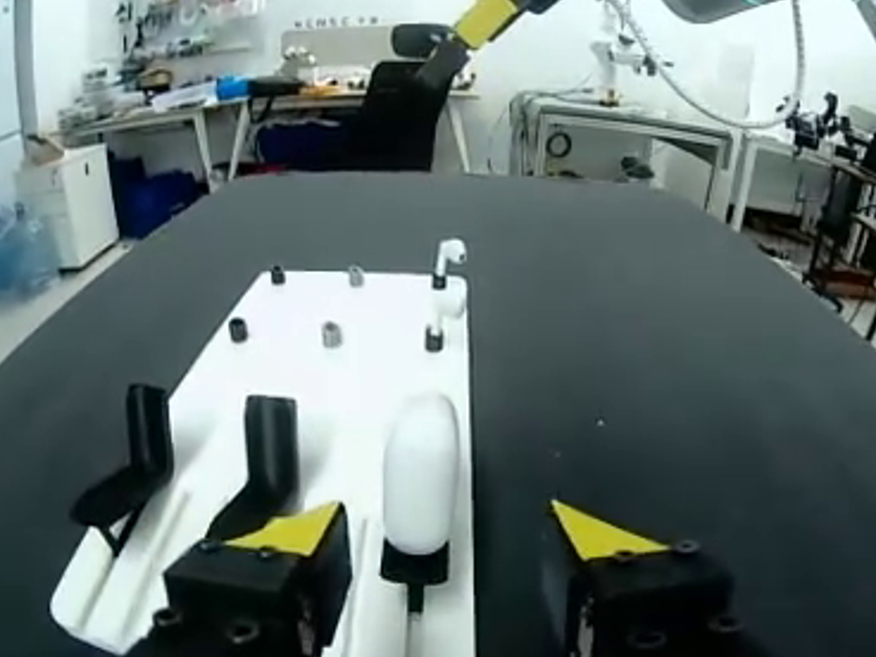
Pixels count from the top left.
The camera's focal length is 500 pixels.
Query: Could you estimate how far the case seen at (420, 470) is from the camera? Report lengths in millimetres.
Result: 142 mm
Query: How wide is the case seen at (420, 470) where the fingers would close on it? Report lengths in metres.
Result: 0.023 m
